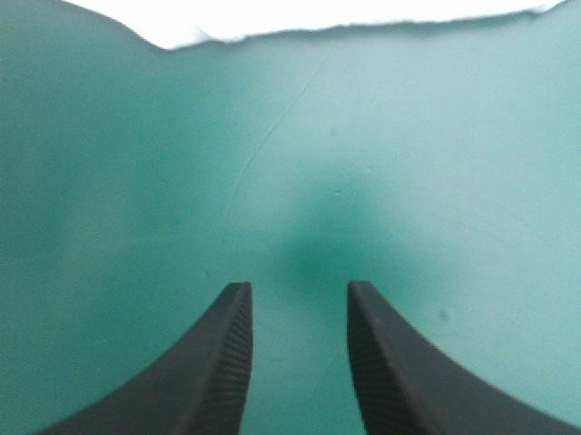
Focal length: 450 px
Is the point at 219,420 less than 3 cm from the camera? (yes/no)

no

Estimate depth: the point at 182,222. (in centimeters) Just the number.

19

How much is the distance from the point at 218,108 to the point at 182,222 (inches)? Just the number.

2

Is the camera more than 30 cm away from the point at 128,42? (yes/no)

no

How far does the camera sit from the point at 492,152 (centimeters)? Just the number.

18

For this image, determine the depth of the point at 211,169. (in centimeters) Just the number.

19

